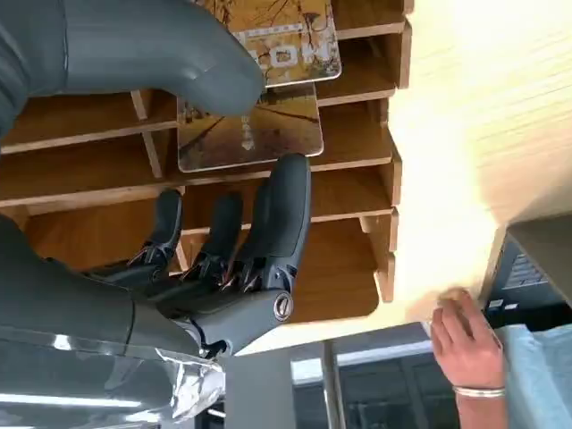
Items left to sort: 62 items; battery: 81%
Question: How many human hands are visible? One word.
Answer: One

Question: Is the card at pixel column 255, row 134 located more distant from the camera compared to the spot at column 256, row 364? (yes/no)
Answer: No.

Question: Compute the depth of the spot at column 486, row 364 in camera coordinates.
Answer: Maybe 49.5 centimetres.

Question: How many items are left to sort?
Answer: There are 62 items left to sort.

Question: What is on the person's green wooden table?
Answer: The table isn't green; it is a light tan wood colour.

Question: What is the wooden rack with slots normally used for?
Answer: It is normally used for holding and sorting flat items in separate slots.

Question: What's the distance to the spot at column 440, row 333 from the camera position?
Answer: Looks like 53.1 centimetres.

